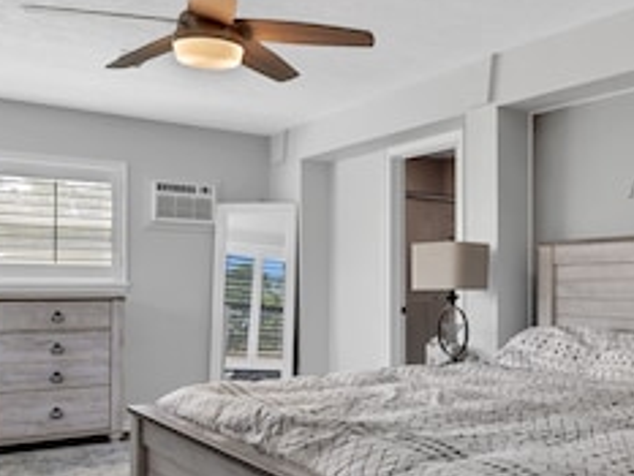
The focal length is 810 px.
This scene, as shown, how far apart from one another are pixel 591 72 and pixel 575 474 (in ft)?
8.70

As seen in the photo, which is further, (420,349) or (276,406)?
(420,349)

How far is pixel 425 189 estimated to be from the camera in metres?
6.93

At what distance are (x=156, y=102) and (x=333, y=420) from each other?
13.0ft

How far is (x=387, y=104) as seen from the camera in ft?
17.7

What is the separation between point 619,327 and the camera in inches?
149

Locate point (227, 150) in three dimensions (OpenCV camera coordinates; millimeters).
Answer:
(-661, -680, 6875)

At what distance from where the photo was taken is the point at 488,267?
4.36 m

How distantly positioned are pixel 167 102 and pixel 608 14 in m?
3.20

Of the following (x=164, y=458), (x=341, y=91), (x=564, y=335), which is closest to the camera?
(x=164, y=458)

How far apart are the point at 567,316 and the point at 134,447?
7.30 feet

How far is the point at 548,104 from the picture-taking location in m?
4.39

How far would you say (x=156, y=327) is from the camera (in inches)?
258

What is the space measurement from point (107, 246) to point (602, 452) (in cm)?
514

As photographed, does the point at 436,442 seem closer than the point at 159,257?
Yes

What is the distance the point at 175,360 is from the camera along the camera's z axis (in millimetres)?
6592

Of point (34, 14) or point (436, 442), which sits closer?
point (436, 442)

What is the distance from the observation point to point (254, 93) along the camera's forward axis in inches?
218

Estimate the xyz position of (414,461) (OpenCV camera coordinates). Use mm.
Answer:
(235, 530, 1873)

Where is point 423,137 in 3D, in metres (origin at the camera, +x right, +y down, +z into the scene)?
(0.73, -0.67, 5.44)

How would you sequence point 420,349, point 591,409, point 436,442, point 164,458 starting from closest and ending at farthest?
point 436,442, point 591,409, point 164,458, point 420,349

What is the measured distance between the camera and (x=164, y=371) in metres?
6.55

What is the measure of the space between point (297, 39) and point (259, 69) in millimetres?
377
